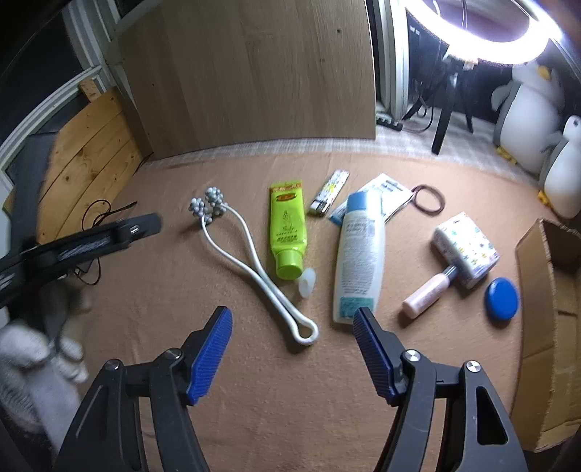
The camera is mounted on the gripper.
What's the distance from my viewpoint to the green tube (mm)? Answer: Looks like 277 mm.
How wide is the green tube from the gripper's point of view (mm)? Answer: Probably around 43 mm.
